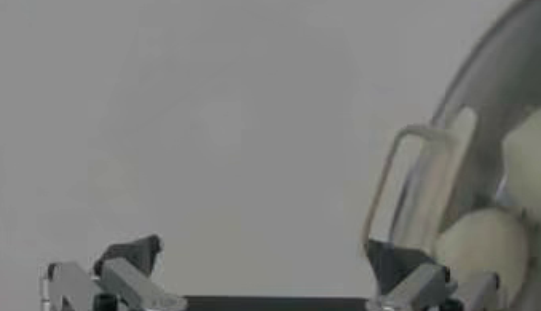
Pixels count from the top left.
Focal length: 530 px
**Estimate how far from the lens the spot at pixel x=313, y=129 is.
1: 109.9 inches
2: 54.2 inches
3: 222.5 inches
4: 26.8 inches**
4: 26.8 inches

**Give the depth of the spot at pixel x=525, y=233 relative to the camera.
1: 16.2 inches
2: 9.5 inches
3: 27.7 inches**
1: 16.2 inches

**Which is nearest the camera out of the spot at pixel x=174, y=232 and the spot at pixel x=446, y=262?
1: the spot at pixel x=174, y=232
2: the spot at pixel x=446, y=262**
2: the spot at pixel x=446, y=262

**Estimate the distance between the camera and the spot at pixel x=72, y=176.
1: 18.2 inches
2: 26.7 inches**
2: 26.7 inches

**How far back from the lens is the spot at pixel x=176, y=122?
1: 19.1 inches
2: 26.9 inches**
2: 26.9 inches

